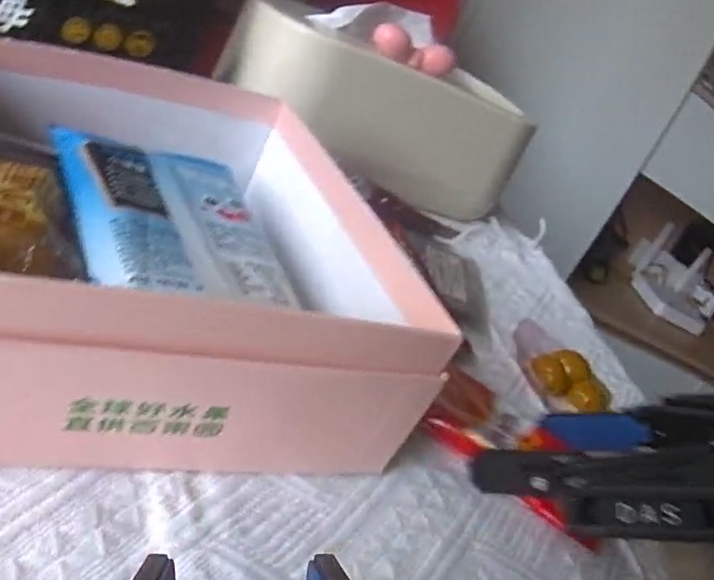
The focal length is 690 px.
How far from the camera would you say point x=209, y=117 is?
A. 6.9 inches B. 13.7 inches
B
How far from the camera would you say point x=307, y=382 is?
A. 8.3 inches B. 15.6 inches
A
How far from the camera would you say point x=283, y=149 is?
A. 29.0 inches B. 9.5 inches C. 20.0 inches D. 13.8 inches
D
